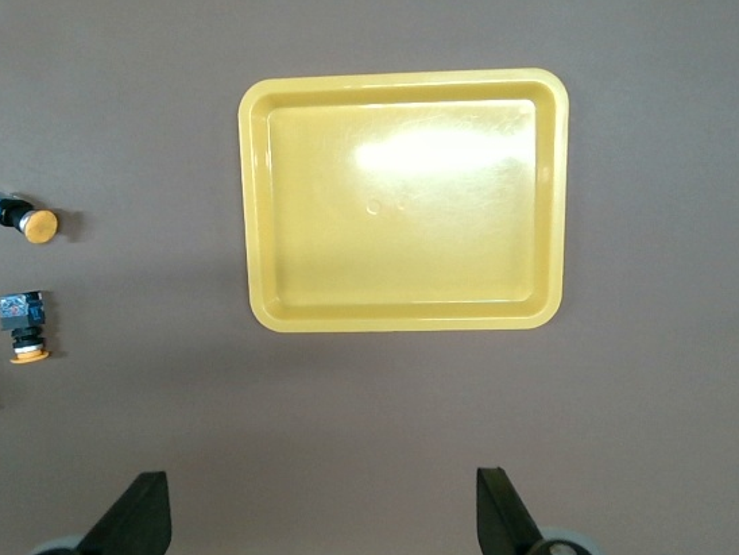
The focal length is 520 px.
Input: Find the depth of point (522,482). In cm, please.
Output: About 60.9 cm
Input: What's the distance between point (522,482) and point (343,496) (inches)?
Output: About 8.4 in
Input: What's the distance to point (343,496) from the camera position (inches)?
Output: About 24.4 in
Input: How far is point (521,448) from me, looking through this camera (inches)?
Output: About 23.7 in
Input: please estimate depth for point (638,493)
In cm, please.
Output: About 60.6 cm
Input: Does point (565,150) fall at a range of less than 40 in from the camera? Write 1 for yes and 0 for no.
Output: 1
